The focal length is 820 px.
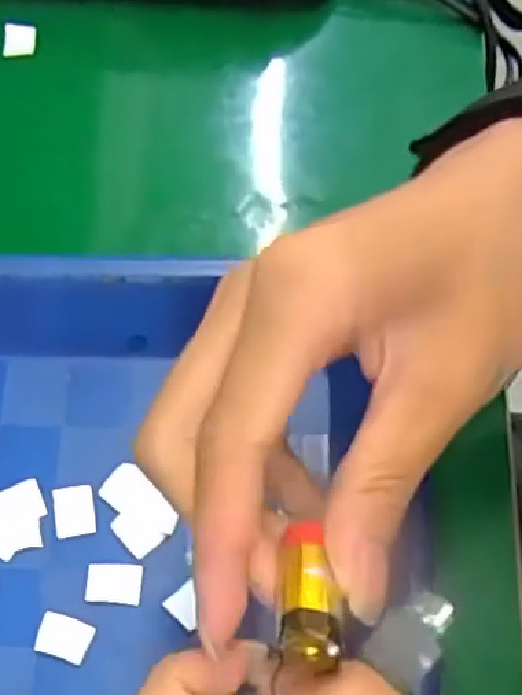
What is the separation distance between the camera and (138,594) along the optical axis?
0.299m

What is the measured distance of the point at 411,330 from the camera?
0.676 ft

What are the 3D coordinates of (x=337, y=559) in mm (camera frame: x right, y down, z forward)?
(18, 50, 192)

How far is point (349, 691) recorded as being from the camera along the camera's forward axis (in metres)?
0.180

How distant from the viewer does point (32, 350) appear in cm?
34.8

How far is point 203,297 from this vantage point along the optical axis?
34.1 centimetres

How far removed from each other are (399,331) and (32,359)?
0.193 metres

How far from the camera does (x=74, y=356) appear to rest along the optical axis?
1.147 ft

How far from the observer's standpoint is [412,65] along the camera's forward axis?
1.491 ft

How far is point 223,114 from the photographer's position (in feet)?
1.391

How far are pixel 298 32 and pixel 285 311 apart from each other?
0.313 metres

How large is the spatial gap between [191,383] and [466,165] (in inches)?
3.73

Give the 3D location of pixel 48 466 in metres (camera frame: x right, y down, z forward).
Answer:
(-0.086, 0.048, 0.324)

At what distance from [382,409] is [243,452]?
0.132ft

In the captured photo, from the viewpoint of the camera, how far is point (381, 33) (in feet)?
1.507

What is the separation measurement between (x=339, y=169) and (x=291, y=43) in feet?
0.313

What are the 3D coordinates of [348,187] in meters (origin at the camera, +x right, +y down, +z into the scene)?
(0.038, -0.070, 0.400)
